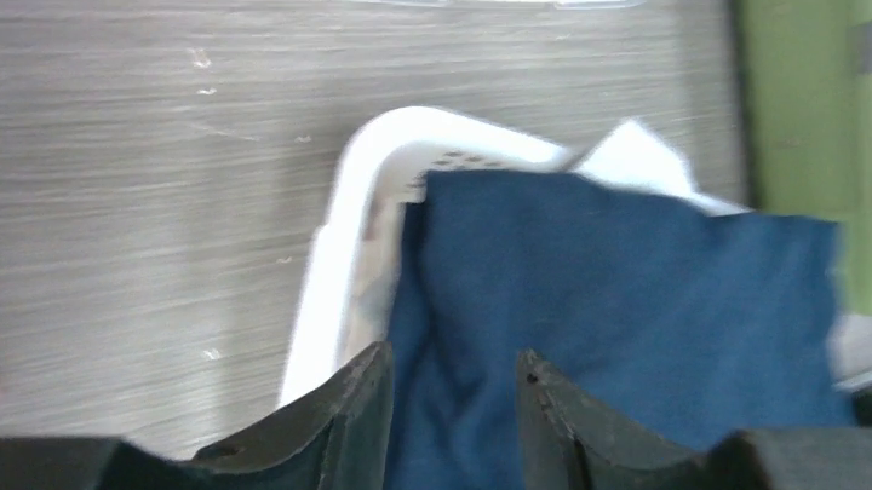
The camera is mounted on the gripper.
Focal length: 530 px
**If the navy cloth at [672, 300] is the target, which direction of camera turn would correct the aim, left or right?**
right

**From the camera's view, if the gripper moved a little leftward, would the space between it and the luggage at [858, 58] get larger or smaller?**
larger

